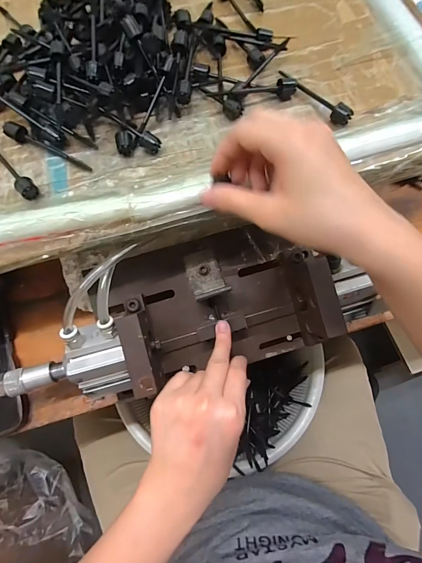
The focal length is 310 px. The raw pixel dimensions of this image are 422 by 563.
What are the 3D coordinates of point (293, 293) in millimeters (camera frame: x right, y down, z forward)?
(91, 14, 345)

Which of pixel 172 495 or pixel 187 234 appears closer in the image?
pixel 172 495

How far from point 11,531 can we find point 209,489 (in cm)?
58.1

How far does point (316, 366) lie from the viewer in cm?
53.1

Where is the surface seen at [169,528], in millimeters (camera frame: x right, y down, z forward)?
(-29, 174, 219)

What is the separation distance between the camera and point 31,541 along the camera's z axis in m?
0.580

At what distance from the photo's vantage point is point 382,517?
387 mm

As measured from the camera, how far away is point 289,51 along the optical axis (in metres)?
0.325

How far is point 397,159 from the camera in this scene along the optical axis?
27.6 centimetres

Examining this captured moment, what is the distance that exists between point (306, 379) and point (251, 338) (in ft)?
0.869

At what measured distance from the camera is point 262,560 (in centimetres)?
23.6

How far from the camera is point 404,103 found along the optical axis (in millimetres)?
292

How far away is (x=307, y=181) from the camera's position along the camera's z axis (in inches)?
7.14

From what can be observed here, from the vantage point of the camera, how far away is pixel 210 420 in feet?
0.726

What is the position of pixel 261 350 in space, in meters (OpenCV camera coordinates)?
(0.056, 0.076, 0.342)

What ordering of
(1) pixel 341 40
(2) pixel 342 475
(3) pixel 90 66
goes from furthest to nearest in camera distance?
1. (2) pixel 342 475
2. (1) pixel 341 40
3. (3) pixel 90 66

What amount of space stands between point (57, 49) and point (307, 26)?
0.843 feet

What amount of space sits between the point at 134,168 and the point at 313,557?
0.344 m

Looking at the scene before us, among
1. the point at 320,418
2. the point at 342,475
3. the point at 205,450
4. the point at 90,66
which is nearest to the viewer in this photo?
the point at 205,450

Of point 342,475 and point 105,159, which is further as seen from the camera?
point 342,475

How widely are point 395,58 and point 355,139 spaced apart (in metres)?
0.128

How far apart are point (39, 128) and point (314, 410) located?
51.5 cm

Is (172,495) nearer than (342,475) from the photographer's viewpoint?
Yes
